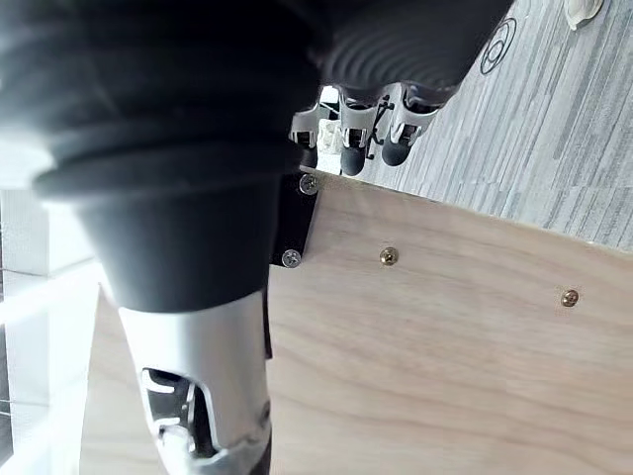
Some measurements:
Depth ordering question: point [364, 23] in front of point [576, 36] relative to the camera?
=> Yes.
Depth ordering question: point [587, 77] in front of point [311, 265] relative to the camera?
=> No.
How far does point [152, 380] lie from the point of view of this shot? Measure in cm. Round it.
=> 7cm.
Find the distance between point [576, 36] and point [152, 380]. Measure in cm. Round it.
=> 141cm.
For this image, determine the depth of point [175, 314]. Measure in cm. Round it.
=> 7cm.
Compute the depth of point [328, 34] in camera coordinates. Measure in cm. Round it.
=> 7cm.
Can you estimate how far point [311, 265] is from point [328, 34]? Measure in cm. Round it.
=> 11cm.
